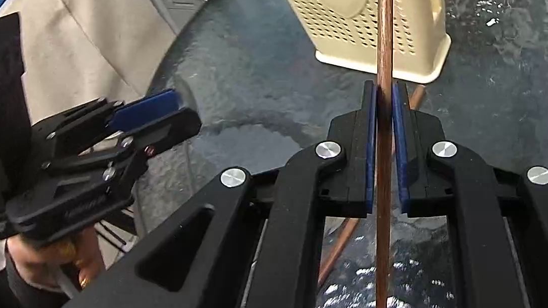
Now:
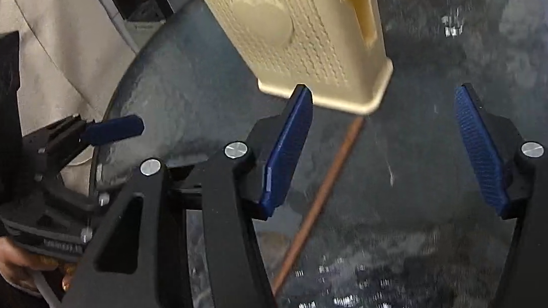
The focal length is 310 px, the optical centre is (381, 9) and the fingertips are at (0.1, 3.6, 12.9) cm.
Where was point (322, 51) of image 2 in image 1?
[392, 23]
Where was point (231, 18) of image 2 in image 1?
out of view
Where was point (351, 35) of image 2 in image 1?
[423, 8]
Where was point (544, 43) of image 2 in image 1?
out of view
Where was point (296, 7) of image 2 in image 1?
out of view
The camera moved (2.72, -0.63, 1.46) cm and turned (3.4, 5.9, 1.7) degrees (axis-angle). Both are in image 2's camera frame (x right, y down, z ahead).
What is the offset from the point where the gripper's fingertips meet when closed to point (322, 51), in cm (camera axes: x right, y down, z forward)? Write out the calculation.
In image 1: (392, 23)
Lens distortion: small
With the camera's turn undone = (392, 23) rotated by (-3.4, -5.9, -1.7) degrees = (361, 42)
Shift in x = 361 − 322 = 39 px
Pixels from centre = 361 − 381 = -20 px
Depth = (focal length × move right − pixels from centre × move ahead) ÷ shift = (310 × 2.72 − (-20) × 1.46) ÷ 39 = (843.2 − (-29.2)) ÷ 39 = 872.4 ÷ 39 = 22.4 cm
Right of the camera ≈ -4.4 cm
Down from the camera ≈ 3.1 cm
From the fingertips = (right, down, depth) − fingertips = (-4.4, 3.1, 22.4) − (0.1, 3.6, 12.9) = (-4.5, -0.5, 9.5) cm
If I closed now, would that point be between the fingertips? no
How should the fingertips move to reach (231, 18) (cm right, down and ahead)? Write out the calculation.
In image 1: out of view, so can't triangulate
Depth ≈ 23.1 cm
Right of the camera ≈ -12.3 cm
Down from the camera ≈ 0.8 cm
From the fingertips = (right, down, depth) − fingertips = (-12.3, 0.8, 23.1) − (0.1, 3.6, 12.9) = (-12.4, -2.8, 10.2) cm
If I closed now, would that point be between the fingertips? no
